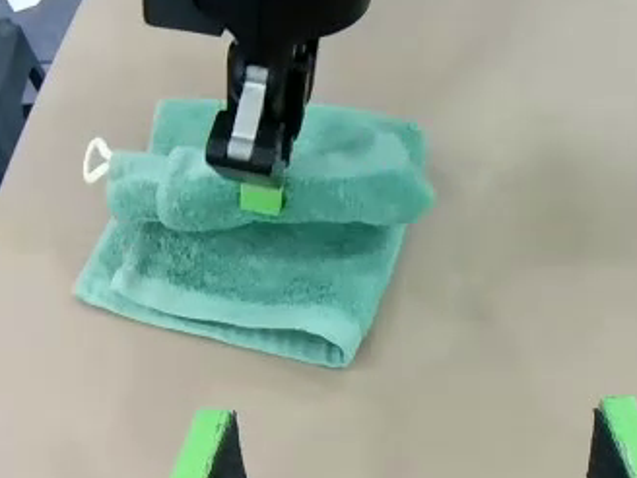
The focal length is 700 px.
sensor-to-point (375, 377) distance (inches): 15.5
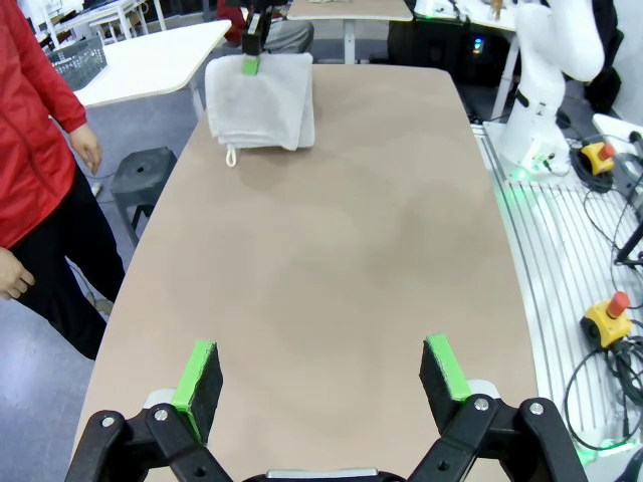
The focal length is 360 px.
sensor-to-white table at (152, 60) distance (inches): 42.0
